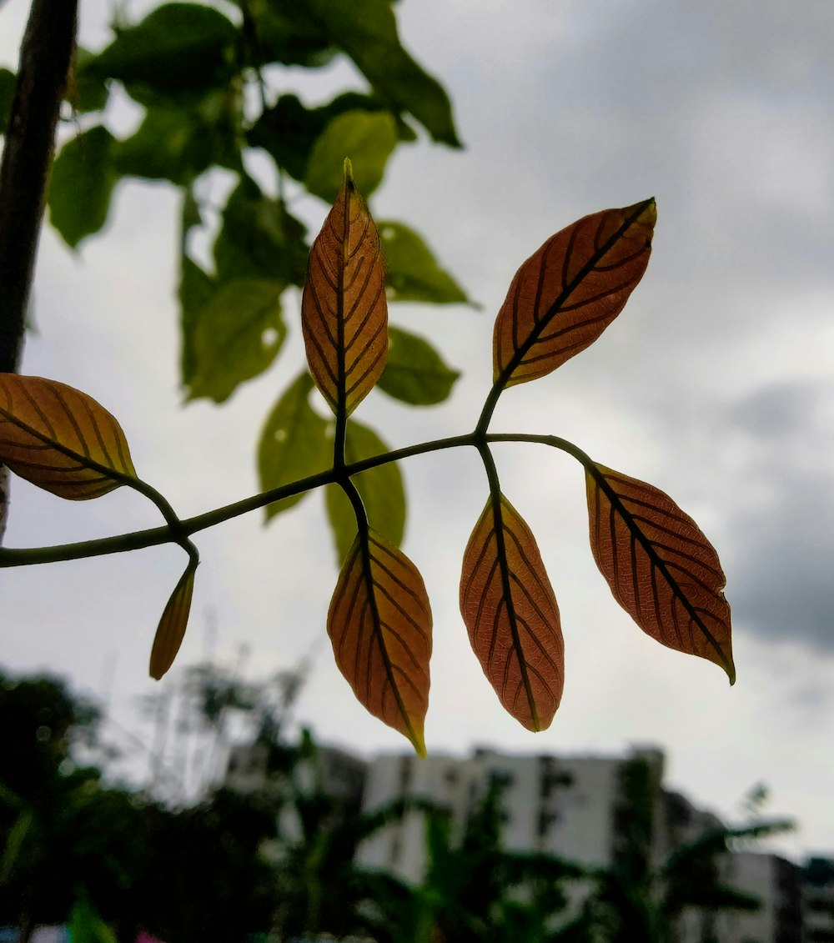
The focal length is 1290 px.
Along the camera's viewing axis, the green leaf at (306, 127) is 51.3 cm out.
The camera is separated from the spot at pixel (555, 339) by 27.4 cm.
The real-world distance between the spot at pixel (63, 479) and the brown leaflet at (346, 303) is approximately 7.1 cm.
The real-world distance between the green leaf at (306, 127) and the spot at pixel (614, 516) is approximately 29.0 cm.
